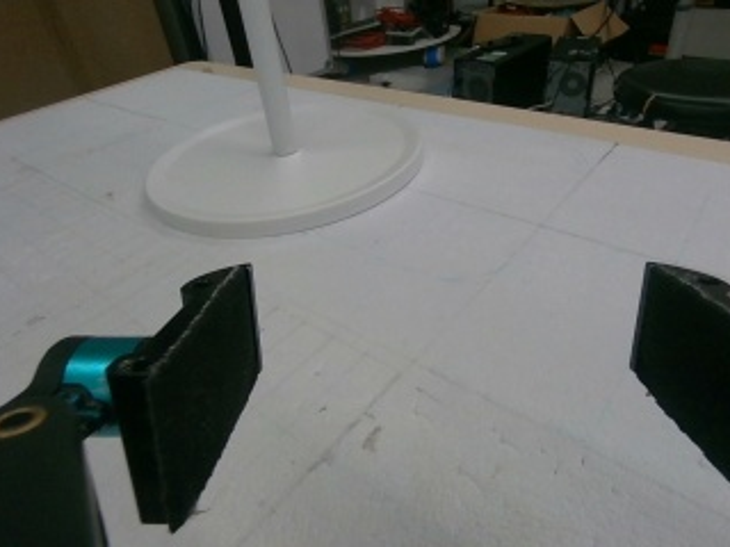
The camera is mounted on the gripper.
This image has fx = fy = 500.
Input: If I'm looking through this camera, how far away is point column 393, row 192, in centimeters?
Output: 32.9 centimeters
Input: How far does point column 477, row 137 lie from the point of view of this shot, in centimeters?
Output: 38.7 centimeters
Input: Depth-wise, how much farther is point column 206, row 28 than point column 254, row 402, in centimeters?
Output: 135.3 centimeters
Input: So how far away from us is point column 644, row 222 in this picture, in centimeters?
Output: 26.8 centimeters
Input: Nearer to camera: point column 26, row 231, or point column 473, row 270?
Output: Point column 473, row 270
